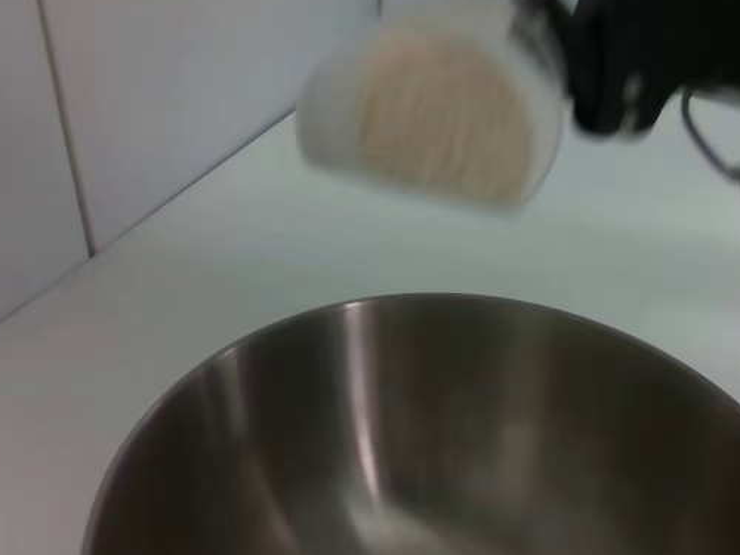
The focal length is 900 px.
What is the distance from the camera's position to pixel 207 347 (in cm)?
47.5

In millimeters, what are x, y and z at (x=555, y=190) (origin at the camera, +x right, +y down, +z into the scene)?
(124, -59, 603)

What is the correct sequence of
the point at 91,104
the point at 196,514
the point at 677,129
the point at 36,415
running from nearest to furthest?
1. the point at 196,514
2. the point at 36,415
3. the point at 91,104
4. the point at 677,129

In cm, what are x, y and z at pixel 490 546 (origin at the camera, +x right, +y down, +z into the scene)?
(4.8, 10.8, 36.4)

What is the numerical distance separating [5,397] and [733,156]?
1.620 ft

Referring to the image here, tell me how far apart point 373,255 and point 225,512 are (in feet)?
0.770

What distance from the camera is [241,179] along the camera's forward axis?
621 mm

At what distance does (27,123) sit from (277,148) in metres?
0.220

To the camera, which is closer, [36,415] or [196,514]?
[196,514]

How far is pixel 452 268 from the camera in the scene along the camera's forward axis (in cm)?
53.1

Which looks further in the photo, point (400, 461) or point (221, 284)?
point (221, 284)

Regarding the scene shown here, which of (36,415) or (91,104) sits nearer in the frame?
(36,415)

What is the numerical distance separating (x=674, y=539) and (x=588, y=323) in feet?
0.275

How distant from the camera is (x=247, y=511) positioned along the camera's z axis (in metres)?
0.346

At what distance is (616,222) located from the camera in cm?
56.7

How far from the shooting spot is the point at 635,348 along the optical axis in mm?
340

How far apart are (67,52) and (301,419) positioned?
0.820ft

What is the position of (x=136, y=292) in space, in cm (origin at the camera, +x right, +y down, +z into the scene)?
(-13.3, 0.8, 51.6)

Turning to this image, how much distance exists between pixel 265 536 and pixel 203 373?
75 mm

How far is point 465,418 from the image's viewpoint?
0.372 metres

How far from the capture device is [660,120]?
68.4cm

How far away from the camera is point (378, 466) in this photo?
14.80 inches

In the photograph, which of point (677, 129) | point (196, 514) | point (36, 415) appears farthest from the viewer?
point (677, 129)
